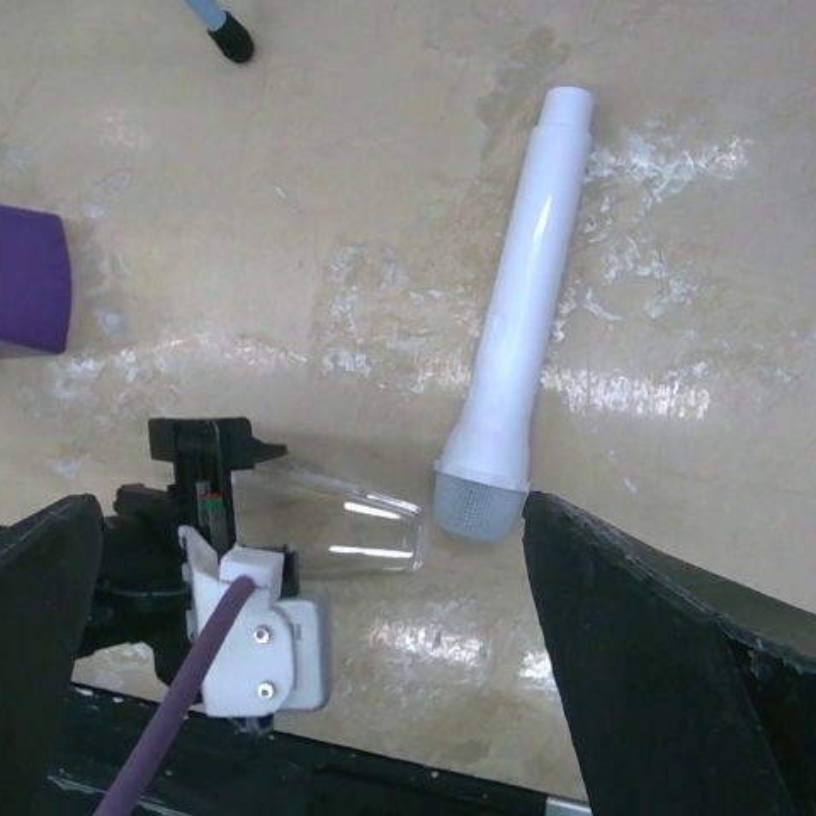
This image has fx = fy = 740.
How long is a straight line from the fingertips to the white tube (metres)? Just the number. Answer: 0.262
